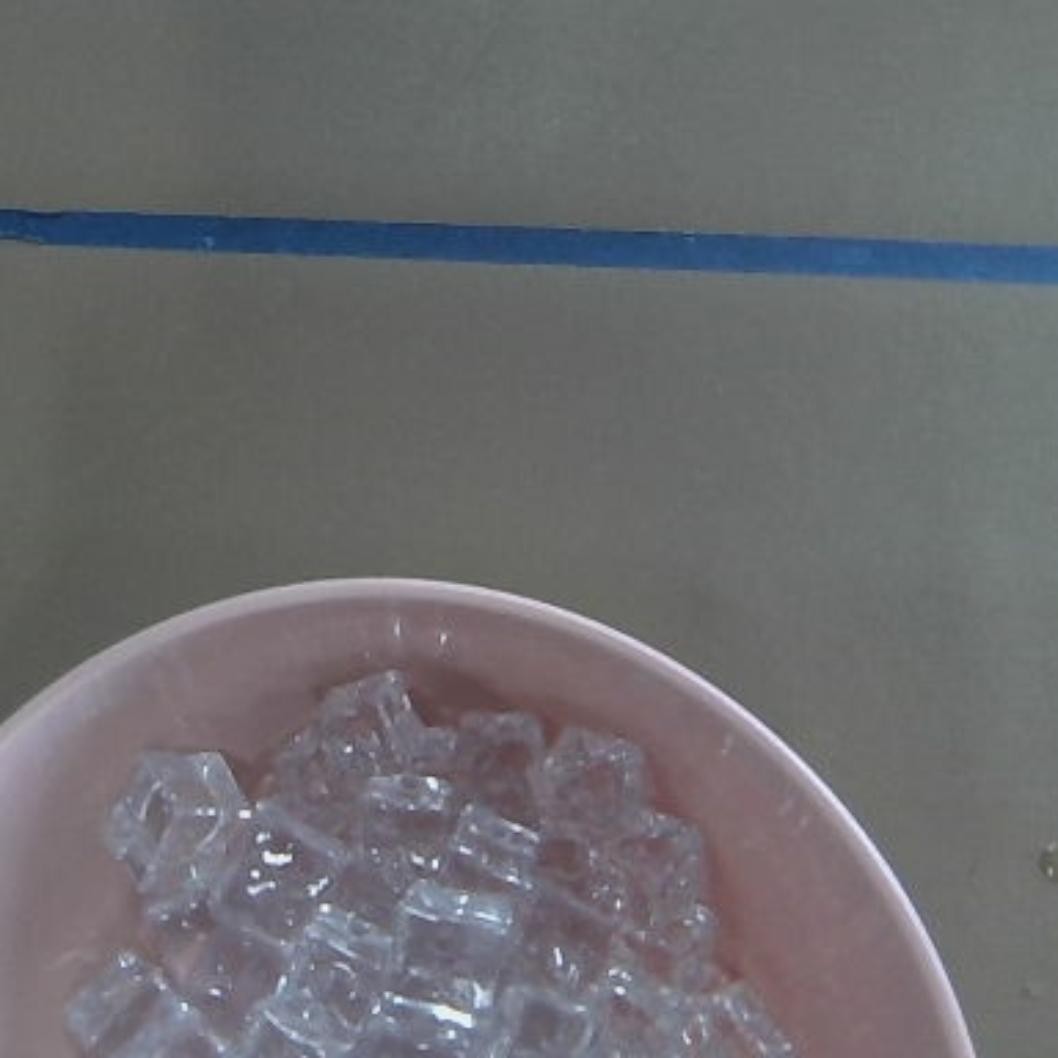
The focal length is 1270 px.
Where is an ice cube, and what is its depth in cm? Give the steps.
Position in the image: (172, 825)
Edge pixels: (141, 891), (210, 753)
Size in the image = sqrt((210 - 141)**2 + (891 - 753)**2) = 154 px
Actual size ~ 3.3 cm
Depth = focal length * actual size / size in the image = 1270 * 3.3 / 154 = 27.2 cm
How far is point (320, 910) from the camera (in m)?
0.270
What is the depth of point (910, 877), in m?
0.311
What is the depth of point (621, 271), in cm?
33.8
